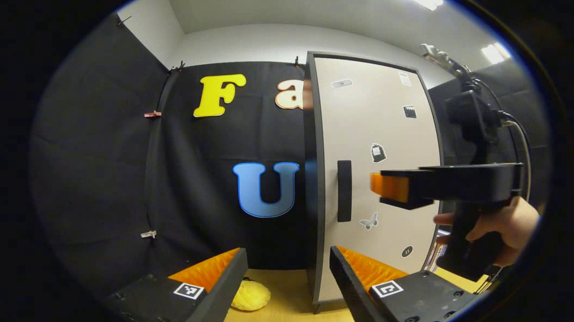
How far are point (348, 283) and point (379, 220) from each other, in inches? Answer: My estimate is 13.6 in.
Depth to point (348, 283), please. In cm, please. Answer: Around 8.3 cm.
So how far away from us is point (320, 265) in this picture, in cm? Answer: The depth is 34.9 cm.
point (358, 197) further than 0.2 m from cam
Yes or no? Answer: Yes.
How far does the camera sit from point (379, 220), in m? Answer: Approximately 0.364 m.
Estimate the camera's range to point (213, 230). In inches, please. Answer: Looks like 30.2 in.
